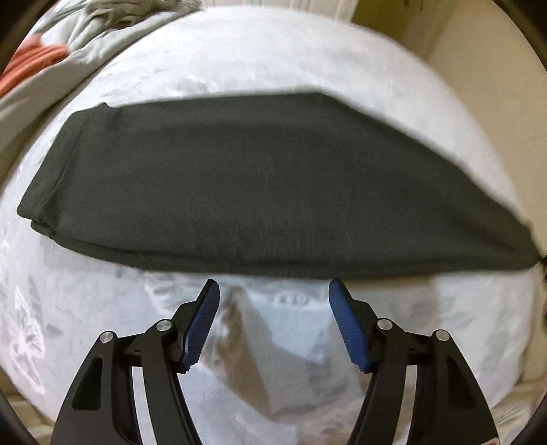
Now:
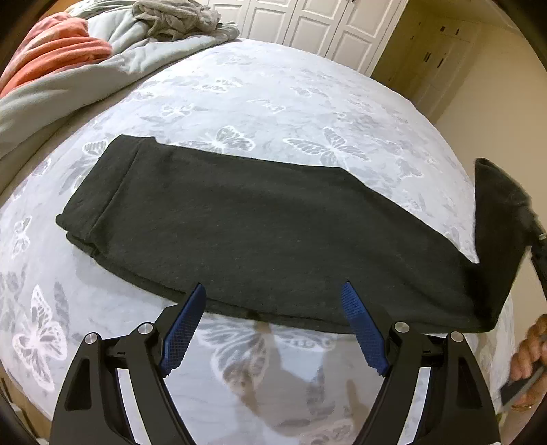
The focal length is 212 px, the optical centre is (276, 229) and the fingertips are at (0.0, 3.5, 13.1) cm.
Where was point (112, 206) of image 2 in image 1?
[63, 179]
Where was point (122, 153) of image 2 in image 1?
[73, 127]
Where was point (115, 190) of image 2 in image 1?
[66, 163]
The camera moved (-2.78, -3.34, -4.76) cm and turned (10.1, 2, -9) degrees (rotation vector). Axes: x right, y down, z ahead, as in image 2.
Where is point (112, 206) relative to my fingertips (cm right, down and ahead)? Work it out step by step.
In image 1: (63, 179)
Lens distortion: too large to triangulate
Estimated depth ≈ 16.5 cm
Right of the camera ≈ -16.5 cm
Down from the camera ≈ -2.3 cm
Offset = (right, down, depth) - fingertips = (-16.5, -2.3, 16.5) - (0.0, 3.5, 13.1) = (-16.5, -5.8, 3.4) cm
Between the fingers? no
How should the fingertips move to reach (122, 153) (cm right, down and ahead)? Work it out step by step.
In image 1: (73, 127)
Lens distortion: too large to triangulate
Estimated depth ≈ 19.1 cm
Right of the camera ≈ -18.4 cm
Down from the camera ≈ -9.1 cm
Offset = (right, down, depth) - fingertips = (-18.4, -9.1, 19.1) - (0.0, 3.5, 13.1) = (-18.4, -12.6, 6.0) cm
Between the fingers? no
